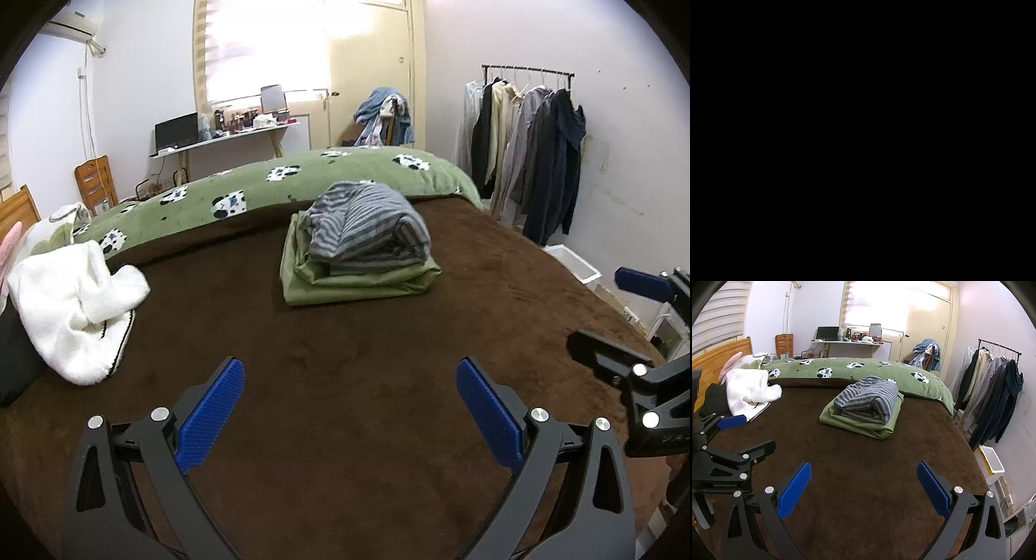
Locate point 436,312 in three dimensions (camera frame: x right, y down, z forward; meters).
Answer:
(0.147, 0.044, 0.421)

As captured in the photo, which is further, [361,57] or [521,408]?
[361,57]

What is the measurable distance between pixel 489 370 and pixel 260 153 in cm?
200.1

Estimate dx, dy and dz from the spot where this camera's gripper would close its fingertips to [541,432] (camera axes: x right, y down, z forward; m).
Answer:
(0.060, 0.010, -0.076)

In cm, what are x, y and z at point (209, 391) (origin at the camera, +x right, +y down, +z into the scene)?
(-5.0, 3.9, 8.2)

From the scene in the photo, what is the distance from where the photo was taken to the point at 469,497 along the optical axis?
0.183 m

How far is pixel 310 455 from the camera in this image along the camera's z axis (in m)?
0.244

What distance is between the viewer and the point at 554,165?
2.566ft

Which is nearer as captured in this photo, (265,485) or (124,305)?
(265,485)

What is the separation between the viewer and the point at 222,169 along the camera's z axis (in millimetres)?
1706

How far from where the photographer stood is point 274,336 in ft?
1.289

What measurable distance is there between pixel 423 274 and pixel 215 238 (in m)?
0.519

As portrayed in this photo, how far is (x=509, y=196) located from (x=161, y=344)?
136.9cm

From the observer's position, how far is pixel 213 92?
1391 millimetres

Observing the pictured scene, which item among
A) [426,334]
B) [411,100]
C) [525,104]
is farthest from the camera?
[411,100]

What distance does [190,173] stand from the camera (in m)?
1.621

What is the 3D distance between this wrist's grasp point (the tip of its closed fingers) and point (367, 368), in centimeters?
22.5

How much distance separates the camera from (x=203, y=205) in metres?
0.611

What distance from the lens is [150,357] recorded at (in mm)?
348

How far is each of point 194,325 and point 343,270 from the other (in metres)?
0.285

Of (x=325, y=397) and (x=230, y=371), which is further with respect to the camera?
(x=325, y=397)

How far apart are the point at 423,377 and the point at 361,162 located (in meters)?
0.681

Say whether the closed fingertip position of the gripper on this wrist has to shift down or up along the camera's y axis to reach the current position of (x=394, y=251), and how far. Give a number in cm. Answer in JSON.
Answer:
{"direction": "up", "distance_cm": 9.2}

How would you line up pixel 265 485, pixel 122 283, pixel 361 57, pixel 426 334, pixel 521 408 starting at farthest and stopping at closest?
1. pixel 361 57
2. pixel 122 283
3. pixel 426 334
4. pixel 265 485
5. pixel 521 408

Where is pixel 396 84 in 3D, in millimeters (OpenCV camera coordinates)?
(435, -1748, 1800)

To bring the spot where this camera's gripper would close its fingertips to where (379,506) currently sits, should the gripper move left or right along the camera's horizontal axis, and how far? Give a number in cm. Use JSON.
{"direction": "right", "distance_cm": 3.2}

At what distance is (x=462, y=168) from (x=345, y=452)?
148.1 cm
